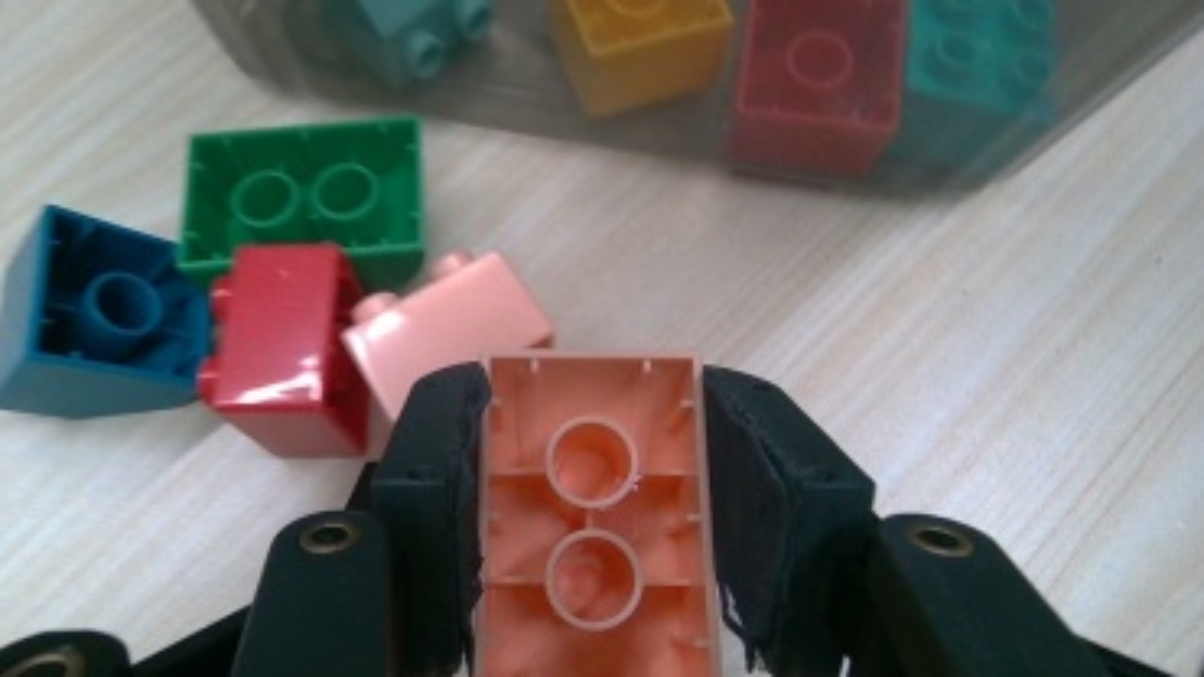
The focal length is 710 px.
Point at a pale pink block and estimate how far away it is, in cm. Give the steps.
Location: (450, 333)
Endpoints: (358, 370), (521, 288)
Apparent size = √((521 - 358)² + (370 - 288)²) = 182 px
Actual size ≈ 3.1 cm
Distance from the camera = focal length · actual size / apparent size = 710 · 3.1 / 182 = 12.1 cm
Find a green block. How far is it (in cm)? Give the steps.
Location: (304, 196)
Endpoints: (183, 203), (421, 203)
Apparent size = 421 - 183 = 238 px
Actual size ≈ 4.7 cm
Distance from the camera = focal length · actual size / apparent size = 710 · 4.7 / 238 = 14.0 cm
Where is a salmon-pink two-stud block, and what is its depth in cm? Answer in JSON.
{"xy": [590, 538], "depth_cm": 8.7}
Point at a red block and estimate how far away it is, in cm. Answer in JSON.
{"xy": [284, 349], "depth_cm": 12.1}
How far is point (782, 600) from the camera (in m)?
0.08
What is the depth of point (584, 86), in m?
0.15
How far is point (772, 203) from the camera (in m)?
0.17
